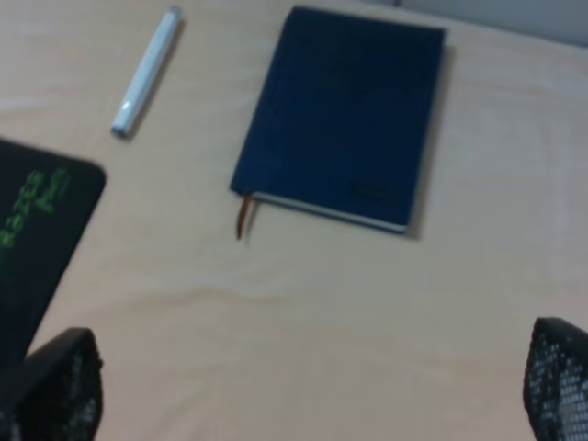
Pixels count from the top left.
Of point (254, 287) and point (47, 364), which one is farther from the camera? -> Point (254, 287).
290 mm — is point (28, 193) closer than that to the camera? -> No.
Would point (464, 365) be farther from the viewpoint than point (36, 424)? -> Yes.
